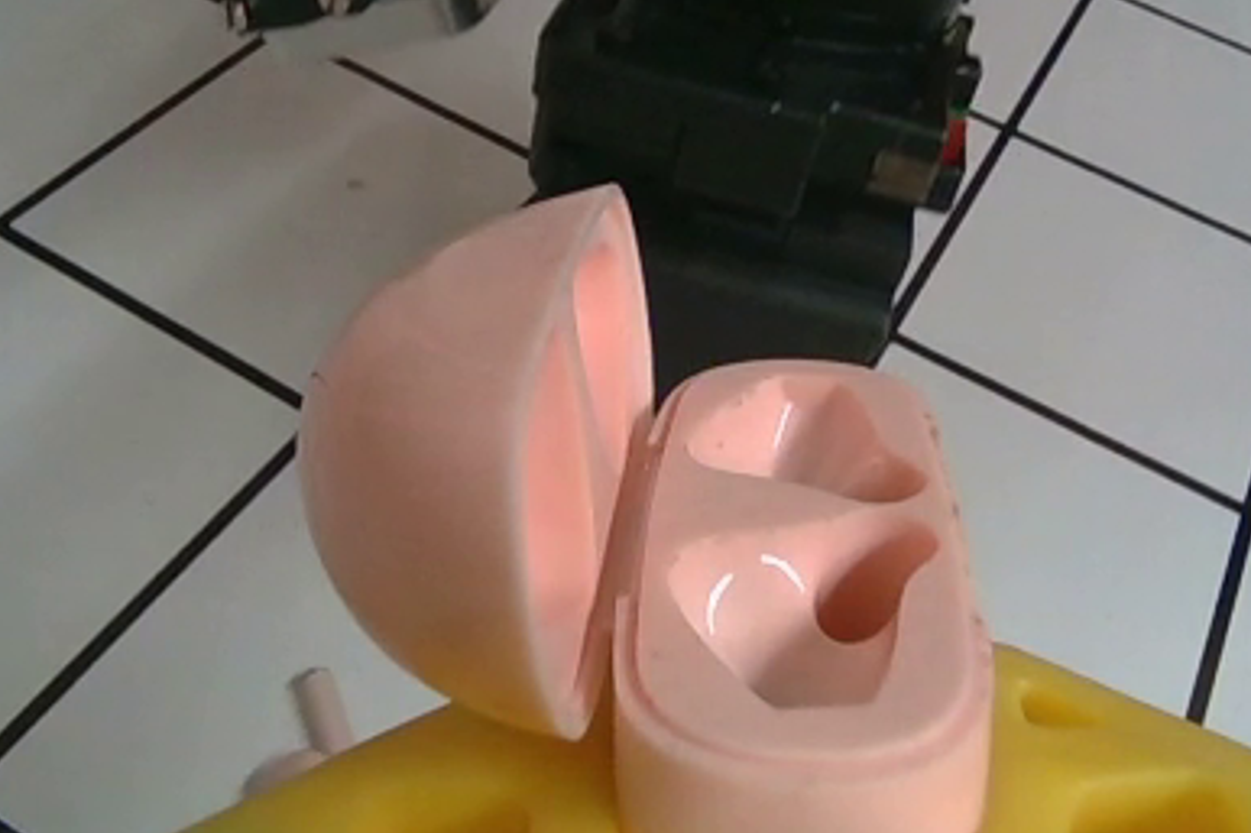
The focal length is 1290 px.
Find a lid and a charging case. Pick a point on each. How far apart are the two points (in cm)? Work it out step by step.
Lid: pixel (474, 461), depth ≈ 6.2 cm
Charging case: pixel (798, 769), depth ≈ 6.0 cm
Difference in the image plane ≈ 2.1 cm
Depth difference = 6.2 − 6.0 = 0.2 cm
Straight-line distance = √(difference in the image plane² + depth difference²) = √(2.1² + 0.2²) = 2.1 cm
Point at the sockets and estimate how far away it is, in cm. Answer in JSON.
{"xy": [808, 591], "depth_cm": 7.8}
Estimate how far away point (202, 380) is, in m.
0.291
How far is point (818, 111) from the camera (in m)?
0.179
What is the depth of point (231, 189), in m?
0.331
